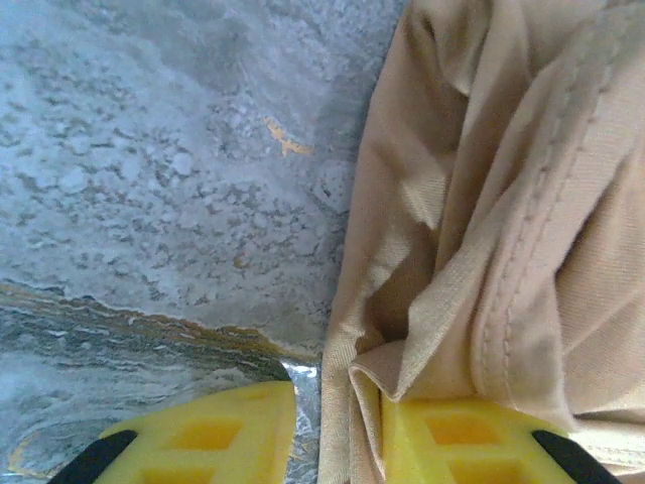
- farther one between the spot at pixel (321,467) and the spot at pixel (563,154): The spot at pixel (321,467).
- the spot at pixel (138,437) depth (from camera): 62 mm.
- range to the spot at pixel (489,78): 73 mm.
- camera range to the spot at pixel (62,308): 65 mm.
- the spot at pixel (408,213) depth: 79 mm.
